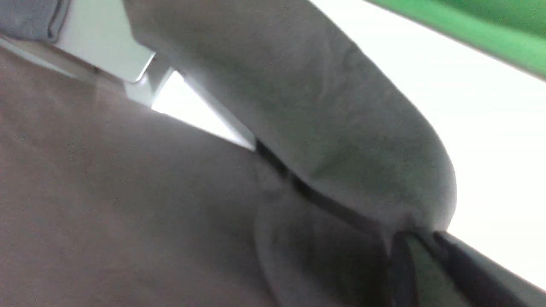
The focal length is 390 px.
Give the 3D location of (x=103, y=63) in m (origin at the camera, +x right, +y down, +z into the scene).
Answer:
(-0.103, -0.056, 0.225)

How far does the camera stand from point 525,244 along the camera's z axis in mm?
176

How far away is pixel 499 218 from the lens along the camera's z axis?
18.0cm

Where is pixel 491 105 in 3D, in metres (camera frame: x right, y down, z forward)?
(0.103, -0.027, 0.191)

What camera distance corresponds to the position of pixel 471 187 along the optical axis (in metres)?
0.185

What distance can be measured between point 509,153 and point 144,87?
19.5cm

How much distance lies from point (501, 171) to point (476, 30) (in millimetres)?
72

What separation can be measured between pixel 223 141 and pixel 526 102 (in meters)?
0.154

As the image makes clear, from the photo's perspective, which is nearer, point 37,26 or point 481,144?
point 481,144

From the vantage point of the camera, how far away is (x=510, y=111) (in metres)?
0.189

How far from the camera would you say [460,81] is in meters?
0.196

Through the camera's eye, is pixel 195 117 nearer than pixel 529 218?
No

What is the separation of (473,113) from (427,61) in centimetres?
3.5

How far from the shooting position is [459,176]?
0.187m

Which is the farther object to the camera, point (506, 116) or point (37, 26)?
point (37, 26)

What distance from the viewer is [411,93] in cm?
19.9

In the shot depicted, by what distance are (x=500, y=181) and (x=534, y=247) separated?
1.28 inches

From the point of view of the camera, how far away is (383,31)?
0.208m

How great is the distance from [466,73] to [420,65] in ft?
0.073

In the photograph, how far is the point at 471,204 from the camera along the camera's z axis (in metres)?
0.183

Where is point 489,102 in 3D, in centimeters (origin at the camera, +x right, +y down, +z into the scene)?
(10.3, -2.9, 19.2)
